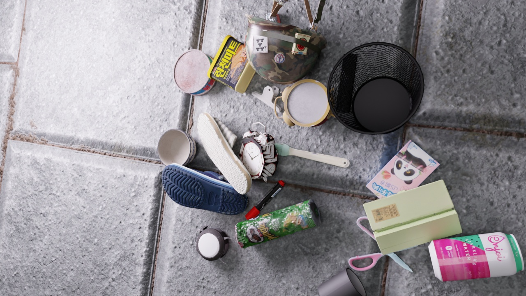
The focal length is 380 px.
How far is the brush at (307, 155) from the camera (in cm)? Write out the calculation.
Edges: (276, 148), (350, 162)
Real size across the line of sight ≈ 19.8 cm
Apparent size = √((350 - 276)² + (162 - 148)²) = 75 px
Depth = focal length × real size / apparent size = 380 × 19.8 / 75 = 100.3 cm
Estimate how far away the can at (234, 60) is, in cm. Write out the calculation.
Edges: (243, 43), (222, 84)
Real size across the line of sight ≈ 12.7 cm
Apparent size = √((243 - 222)² + (84 - 43)²) = 46 px
Depth = focal length × real size / apparent size = 380 × 12.7 / 46 = 104.9 cm
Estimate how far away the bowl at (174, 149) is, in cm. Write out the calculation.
Edges: (157, 147), (196, 147)
Real size across the line of sight ≈ 11.6 cm
Apparent size = 196 - 157 = 39 px
Depth = focal length × real size / apparent size = 380 × 11.6 / 39 = 113.0 cm
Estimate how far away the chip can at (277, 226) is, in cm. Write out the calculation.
Edges: (235, 237), (319, 210)
Real size across the line of sight ≈ 23.0 cm
Apparent size = √((319 - 235)² + (237 - 210)²) = 88 px
Depth = focal length × real size / apparent size = 380 × 23.0 / 88 = 99.3 cm
